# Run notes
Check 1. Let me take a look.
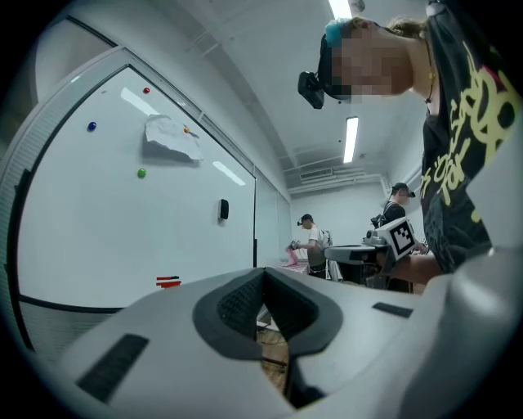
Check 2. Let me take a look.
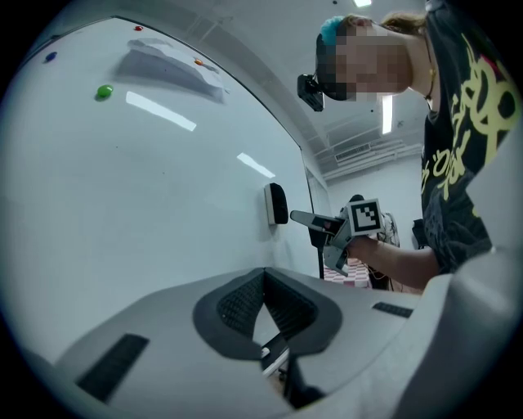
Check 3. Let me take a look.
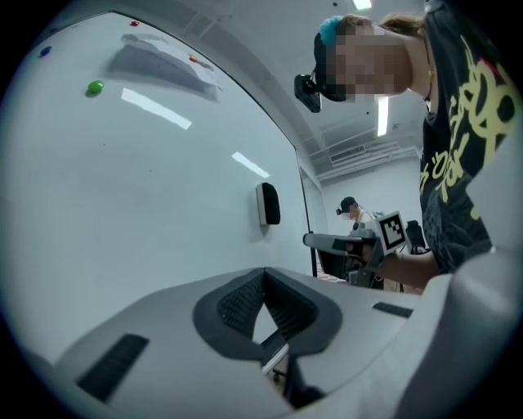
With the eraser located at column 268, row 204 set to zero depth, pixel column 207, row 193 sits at -0.09 m.
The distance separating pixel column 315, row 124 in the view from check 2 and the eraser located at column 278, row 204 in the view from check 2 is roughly 3.61 m.
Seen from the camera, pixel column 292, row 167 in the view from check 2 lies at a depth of 0.57 m.
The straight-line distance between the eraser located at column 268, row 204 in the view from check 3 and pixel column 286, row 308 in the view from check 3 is 0.24 m.
